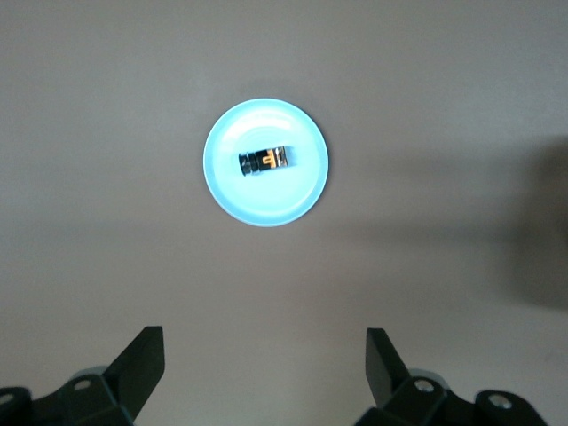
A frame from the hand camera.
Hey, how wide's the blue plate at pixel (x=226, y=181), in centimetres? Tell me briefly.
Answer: 18.4 cm wide.
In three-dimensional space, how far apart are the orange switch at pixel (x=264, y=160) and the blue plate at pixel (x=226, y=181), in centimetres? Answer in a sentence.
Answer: I get 7.7 cm.
